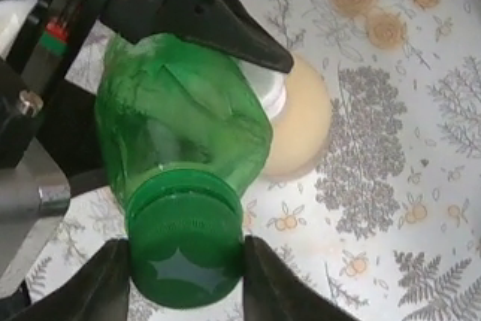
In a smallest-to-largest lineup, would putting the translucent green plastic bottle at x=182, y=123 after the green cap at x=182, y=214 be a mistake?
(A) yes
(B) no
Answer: B
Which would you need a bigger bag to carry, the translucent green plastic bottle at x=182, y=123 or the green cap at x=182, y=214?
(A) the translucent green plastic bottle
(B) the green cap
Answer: A
